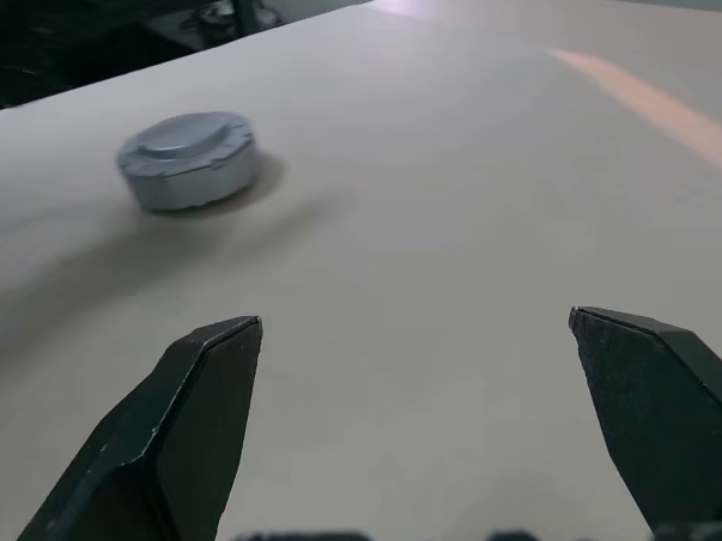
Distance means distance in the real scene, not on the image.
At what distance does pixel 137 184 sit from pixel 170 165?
1.08 inches

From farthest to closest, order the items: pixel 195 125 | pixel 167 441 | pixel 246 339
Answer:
pixel 195 125 → pixel 246 339 → pixel 167 441

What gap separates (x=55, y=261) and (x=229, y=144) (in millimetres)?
134

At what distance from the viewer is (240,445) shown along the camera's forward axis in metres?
0.088

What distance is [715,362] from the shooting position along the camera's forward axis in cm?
7.0

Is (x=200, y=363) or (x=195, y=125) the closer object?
(x=200, y=363)

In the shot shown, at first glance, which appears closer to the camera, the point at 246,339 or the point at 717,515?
the point at 717,515

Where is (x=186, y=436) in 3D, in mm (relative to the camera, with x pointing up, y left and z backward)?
(-23, 24, -66)

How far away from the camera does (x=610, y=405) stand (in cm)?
8.8

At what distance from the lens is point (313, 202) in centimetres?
31.9

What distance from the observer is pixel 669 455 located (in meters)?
0.071

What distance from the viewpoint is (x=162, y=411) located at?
0.063m

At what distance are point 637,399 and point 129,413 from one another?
0.080 metres

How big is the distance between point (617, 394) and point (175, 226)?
291 millimetres

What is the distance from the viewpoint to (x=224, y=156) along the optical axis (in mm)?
311

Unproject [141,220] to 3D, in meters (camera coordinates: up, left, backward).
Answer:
(0.035, 0.152, -0.327)

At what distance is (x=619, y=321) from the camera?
8.7 centimetres

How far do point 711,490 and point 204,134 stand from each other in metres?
0.322

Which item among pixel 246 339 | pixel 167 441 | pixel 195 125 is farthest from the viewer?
pixel 195 125

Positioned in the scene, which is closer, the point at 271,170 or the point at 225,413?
the point at 225,413

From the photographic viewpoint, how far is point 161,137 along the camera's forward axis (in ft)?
1.070

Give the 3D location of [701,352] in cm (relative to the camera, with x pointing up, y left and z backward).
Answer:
(-1.3, -5.2, -7.2)
